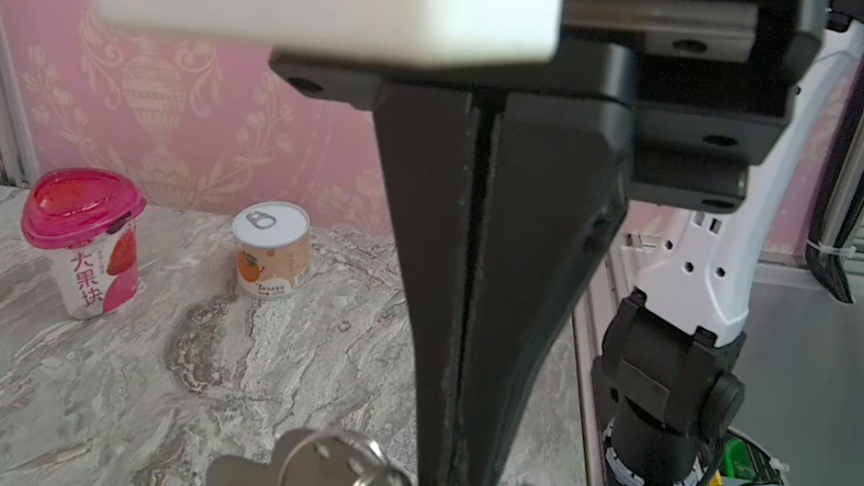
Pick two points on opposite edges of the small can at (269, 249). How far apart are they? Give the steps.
True size ~ 7.1 cm
Edge pixels: (235, 252), (310, 246)
Size in the image = sqrt((310 - 235)**2 + (252 - 246)**2) = 75 px
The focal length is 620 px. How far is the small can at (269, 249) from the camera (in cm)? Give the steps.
Depth = focal length * true size / size in the image = 620 * 7.1 / 75 = 58.7 cm
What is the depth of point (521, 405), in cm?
12.0
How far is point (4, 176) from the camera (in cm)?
80.2
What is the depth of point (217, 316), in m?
0.594
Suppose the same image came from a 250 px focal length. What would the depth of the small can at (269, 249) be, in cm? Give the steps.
Depth = focal length * true size / size in the image = 250 * 7.1 / 75 = 23.7 cm
